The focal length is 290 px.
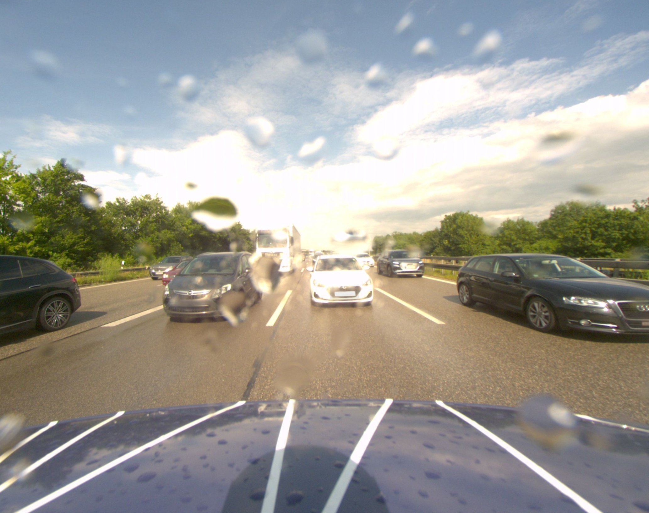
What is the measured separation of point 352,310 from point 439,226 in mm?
76963

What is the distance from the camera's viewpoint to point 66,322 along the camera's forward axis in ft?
18.6

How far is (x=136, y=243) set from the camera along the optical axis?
98.4ft

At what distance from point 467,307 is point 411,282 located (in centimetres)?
643

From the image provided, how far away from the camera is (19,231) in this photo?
15.5 metres

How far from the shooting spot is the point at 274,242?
22237 millimetres

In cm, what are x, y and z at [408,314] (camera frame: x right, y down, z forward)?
(206, 149, 760)

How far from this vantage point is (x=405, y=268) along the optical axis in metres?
16.8

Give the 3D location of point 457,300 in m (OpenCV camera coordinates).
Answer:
(3.67, 1.24, 8.58)

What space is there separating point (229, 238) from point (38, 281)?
1977 inches

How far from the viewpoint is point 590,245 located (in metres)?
39.6

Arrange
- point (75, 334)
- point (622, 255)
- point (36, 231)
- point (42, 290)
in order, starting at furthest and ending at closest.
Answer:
point (622, 255)
point (36, 231)
point (75, 334)
point (42, 290)

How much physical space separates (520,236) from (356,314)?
175ft

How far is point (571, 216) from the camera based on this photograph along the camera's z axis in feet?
150

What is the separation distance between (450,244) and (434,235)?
741 centimetres

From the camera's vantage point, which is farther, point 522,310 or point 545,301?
point 522,310

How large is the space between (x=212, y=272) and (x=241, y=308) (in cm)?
214

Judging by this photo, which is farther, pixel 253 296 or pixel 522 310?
pixel 253 296

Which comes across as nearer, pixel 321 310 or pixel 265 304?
pixel 321 310

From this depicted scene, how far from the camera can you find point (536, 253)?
1792 inches

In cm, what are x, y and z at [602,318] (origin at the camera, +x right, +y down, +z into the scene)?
(445, 100, 520)

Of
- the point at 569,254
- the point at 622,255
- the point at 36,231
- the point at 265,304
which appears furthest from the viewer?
the point at 569,254

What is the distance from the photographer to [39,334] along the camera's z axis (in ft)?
16.8
